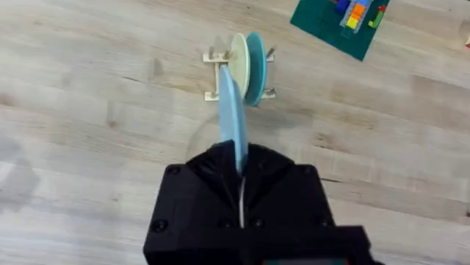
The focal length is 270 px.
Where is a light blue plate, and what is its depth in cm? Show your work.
Position in the image: (255, 44)
Edge pixels: (254, 105), (257, 33)
Span in the image = √((257 − 254)² + (105 − 33)²) = 72 px
Physical span ≈ 10.6 cm
Distance from the camera = focal length × physical span / span in the image = 270 × 10.6 / 72 = 39.8 cm
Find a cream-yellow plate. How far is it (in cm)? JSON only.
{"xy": [239, 59], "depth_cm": 41.4}
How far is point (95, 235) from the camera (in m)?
0.460
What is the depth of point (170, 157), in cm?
47.7
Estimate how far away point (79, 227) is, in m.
0.457
